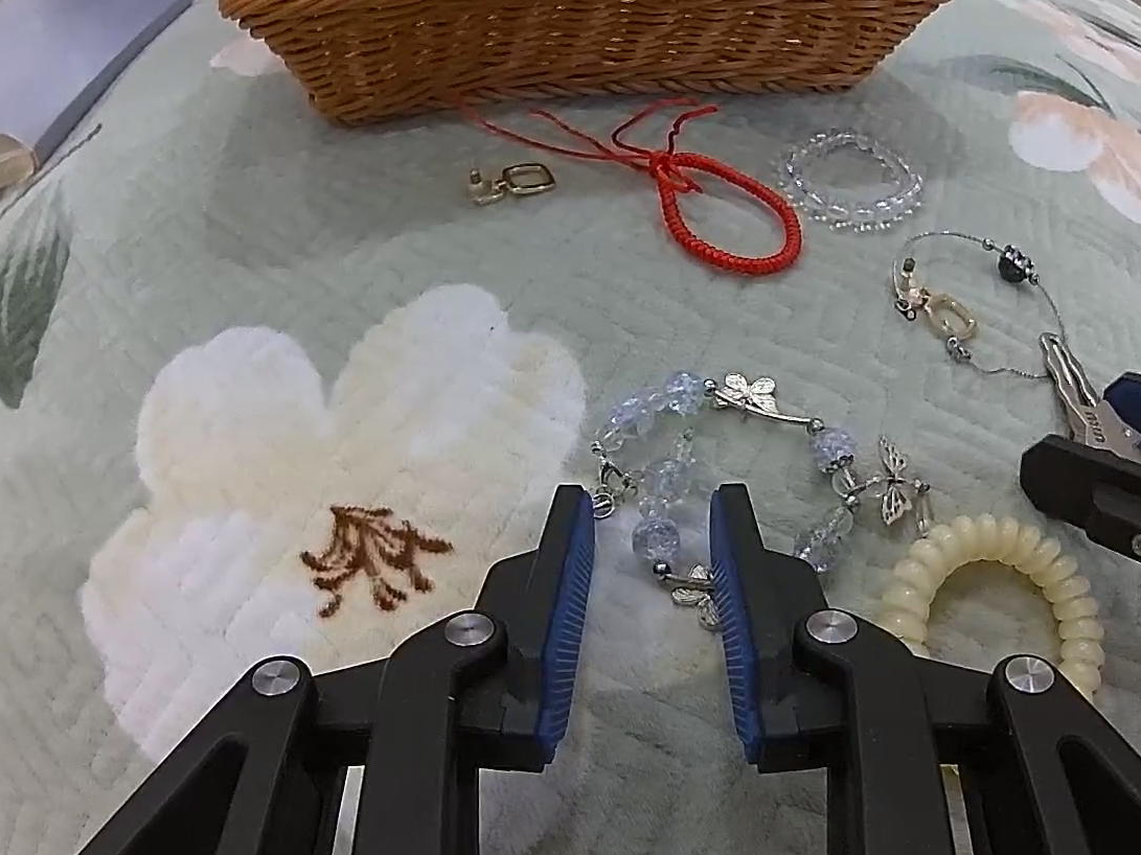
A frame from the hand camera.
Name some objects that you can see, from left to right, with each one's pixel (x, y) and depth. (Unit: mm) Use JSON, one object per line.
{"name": "clear crystal bracelet", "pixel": [664, 491], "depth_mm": 130}
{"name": "red braided bracelet", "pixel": [668, 167], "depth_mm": 195}
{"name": "clear crystal bracelet", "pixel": [838, 209], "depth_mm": 203}
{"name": "cream beaded bracelet", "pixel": [918, 576], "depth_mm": 110}

